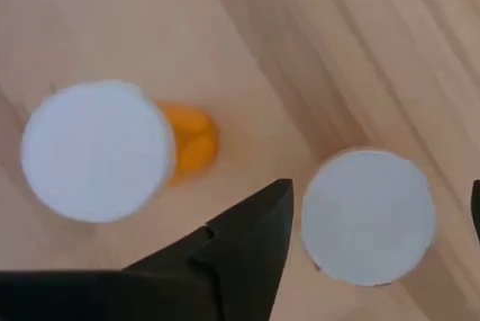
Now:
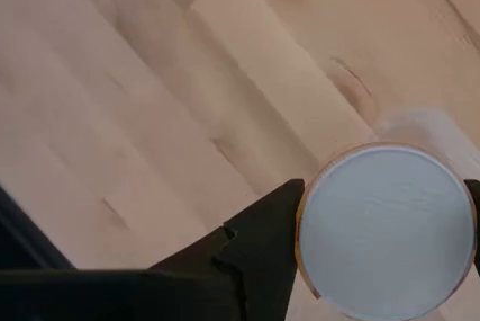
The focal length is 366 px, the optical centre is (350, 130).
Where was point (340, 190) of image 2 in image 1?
moved
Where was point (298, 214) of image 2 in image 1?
on the gripper
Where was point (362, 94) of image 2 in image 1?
out of view
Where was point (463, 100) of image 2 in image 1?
out of view
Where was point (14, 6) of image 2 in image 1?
out of view
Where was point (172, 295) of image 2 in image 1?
on the gripper
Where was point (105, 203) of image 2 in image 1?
out of view
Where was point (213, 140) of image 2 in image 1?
out of view
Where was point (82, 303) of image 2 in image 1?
on the gripper
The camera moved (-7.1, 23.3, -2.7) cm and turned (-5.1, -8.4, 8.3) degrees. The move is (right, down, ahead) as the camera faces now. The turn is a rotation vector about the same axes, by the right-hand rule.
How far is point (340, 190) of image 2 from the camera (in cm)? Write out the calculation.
Match in image 1: it moved, so can't triangulate
Depth ≈ 9.0 cm
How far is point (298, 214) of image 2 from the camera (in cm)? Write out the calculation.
Match in image 1: it moves with the camera, so can't triangulate
Depth ≈ 9.2 cm
